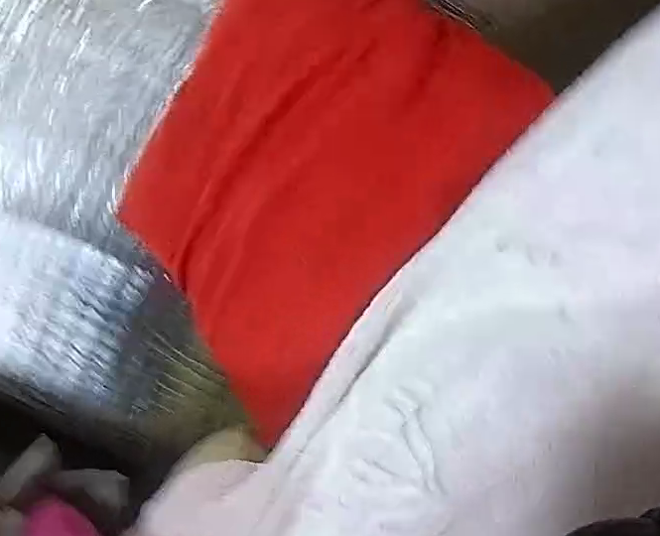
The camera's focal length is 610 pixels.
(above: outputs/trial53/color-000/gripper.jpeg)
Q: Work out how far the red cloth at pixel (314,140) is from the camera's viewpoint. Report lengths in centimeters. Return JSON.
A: {"estimate_cm": 51.4}
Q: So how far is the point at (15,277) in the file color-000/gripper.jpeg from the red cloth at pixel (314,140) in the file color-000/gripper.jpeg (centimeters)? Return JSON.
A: {"estimate_cm": 54.0}
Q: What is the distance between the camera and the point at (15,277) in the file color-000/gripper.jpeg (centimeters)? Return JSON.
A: {"estimate_cm": 80.9}
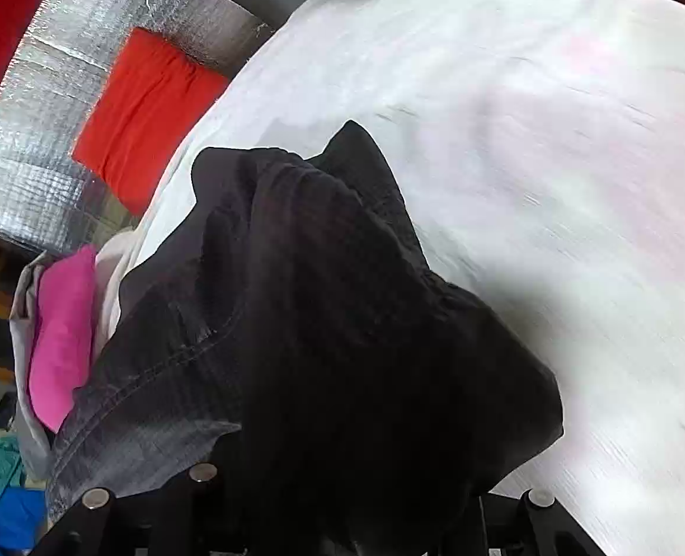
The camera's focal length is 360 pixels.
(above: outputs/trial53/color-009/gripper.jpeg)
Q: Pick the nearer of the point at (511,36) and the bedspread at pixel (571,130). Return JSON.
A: {"estimate": "bedspread at pixel (571,130)"}
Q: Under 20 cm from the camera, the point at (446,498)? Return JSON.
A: {"estimate": true}
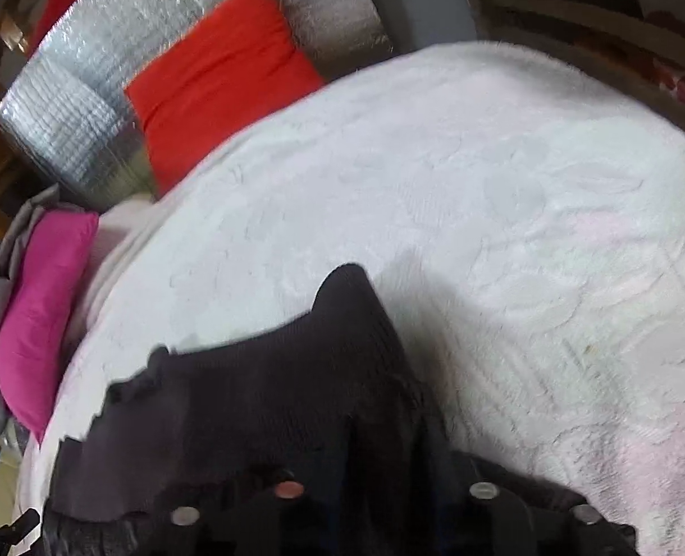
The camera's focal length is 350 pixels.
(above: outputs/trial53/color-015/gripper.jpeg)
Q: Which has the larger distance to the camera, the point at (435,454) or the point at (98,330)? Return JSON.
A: {"estimate": "point at (98,330)"}
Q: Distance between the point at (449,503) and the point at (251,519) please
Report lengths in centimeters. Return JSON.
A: {"estimate_cm": 4.8}
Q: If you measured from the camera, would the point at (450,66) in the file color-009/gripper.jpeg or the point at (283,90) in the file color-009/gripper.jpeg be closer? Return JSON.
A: {"estimate": "point at (450,66) in the file color-009/gripper.jpeg"}
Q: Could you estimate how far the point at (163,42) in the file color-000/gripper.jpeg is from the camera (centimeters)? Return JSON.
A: {"estimate_cm": 66.0}
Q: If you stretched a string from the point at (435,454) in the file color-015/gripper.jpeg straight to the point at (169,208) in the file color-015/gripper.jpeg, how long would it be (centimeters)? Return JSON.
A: {"estimate_cm": 54.9}
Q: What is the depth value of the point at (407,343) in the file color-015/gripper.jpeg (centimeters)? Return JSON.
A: {"estimate_cm": 17.4}
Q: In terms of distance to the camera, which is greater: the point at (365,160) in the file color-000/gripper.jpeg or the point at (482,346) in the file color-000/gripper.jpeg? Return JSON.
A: {"estimate": "point at (365,160) in the file color-000/gripper.jpeg"}
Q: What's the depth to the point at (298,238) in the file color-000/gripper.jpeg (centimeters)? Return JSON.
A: {"estimate_cm": 51.9}
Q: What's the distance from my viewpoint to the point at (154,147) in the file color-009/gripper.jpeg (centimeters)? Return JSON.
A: {"estimate_cm": 70.0}
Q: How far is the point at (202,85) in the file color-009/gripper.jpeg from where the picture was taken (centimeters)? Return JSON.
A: {"estimate_cm": 67.6}
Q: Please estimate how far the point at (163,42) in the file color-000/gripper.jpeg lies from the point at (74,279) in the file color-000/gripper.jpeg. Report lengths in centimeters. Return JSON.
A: {"estimate_cm": 34.0}
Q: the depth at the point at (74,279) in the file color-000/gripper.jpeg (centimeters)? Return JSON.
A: {"estimate_cm": 81.3}
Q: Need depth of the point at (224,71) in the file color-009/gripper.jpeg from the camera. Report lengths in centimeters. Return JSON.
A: {"estimate_cm": 82.6}
